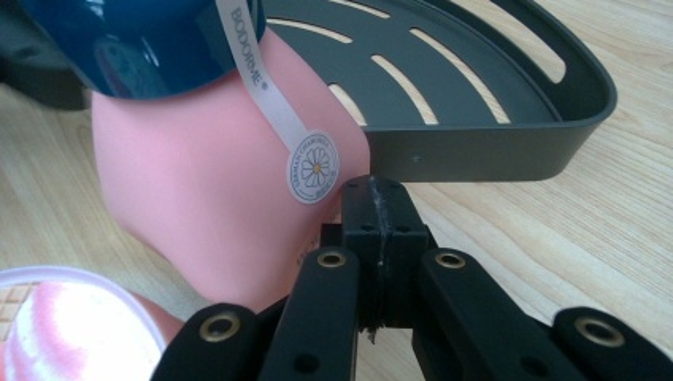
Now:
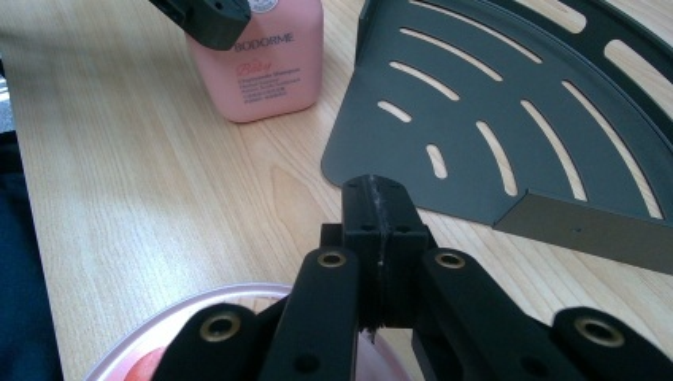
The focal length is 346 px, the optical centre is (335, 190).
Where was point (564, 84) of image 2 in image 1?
[413, 32]
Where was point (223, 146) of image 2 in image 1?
[64, 169]
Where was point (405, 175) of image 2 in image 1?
hidden
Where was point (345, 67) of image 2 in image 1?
hidden
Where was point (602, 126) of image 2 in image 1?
[452, 60]
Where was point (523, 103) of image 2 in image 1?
[373, 57]
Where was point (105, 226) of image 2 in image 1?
out of view
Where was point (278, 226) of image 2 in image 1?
[123, 233]
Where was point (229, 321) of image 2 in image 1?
on the gripper
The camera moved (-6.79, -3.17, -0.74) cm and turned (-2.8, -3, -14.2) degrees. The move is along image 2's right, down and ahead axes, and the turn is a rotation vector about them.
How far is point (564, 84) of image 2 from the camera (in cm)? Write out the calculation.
Same point in image 1: (413, 32)
Lens distortion: small
Without the rotation = (413, 32) rotated by (2.8, 3, 14.2) degrees = (474, 36)
Parallax in x = 474 − 564 = -90 px
Pixels from centre = 474 − 335 = 139 px
Depth = (focal length × move right − pixels from centre × move ahead) ÷ parallax = (346 × (-6.79) − 139 × (-0.74)) ÷ (-90) = (-2349.34 − (-102.86)) ÷ (-90) = -2246.48 ÷ (-90) = 25.0 cm
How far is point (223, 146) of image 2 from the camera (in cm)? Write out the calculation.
Same point in image 1: (64, 169)
Lens distortion: small
Without the rotation = (64, 169) rotated by (2.8, 3, 14.2) degrees = (105, 91)
Parallax in x = 105 − 223 = -118 px
Pixels from centre = 105 − 335 = -230 px
Depth = (focal length × move right − pixels from centre × move ahead) ÷ parallax = (346 × (-6.79) − (-230) × (-0.74)) ÷ (-118) = (-2349.34 − 170.2) ÷ (-118) = -2519.54 ÷ (-118) = 21.4 cm
